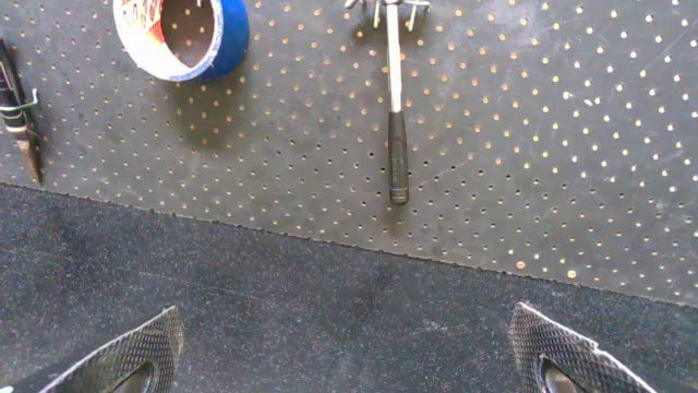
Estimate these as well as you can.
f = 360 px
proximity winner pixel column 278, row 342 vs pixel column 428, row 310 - pixel column 278, row 342
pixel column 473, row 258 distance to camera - 14.2 inches
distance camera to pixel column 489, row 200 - 13.0 inches
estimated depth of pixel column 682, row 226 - 12.2 inches
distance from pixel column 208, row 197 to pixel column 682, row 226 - 17.7 inches
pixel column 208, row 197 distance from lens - 15.2 inches
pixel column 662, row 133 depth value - 11.1 inches
